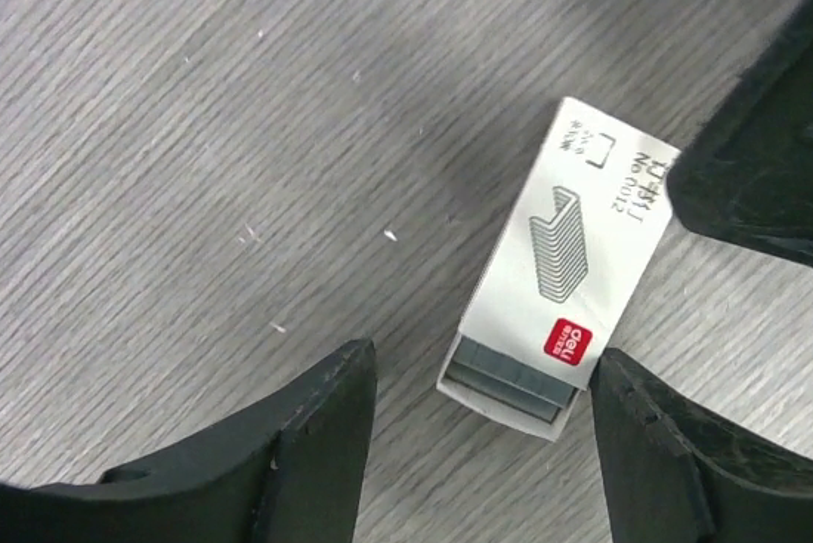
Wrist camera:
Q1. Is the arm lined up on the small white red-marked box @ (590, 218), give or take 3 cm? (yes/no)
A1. no

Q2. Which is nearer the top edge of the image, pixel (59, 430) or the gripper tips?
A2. the gripper tips

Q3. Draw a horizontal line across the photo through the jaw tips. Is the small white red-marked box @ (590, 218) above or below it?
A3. above

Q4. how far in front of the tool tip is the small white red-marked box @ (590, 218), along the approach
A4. 0.5 in

